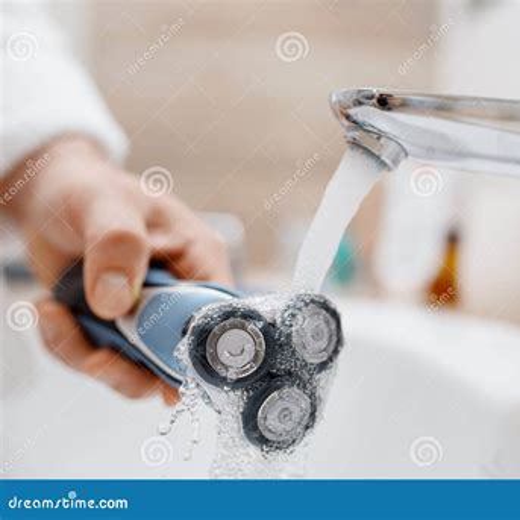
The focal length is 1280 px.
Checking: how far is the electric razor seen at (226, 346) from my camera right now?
0.488 meters.
